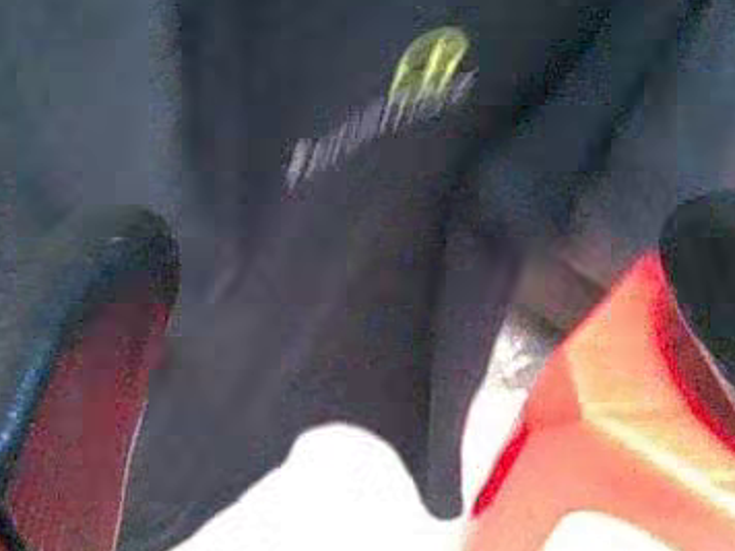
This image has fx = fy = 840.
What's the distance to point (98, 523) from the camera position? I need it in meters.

~0.07 meters.

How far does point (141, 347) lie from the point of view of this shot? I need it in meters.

~0.09 meters.

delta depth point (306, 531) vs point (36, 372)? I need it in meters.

~0.77 meters.

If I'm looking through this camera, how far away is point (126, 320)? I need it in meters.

~0.08 meters.

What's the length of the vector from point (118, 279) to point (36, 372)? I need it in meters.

~0.02 meters.

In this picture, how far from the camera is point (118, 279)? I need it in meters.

~0.08 meters.

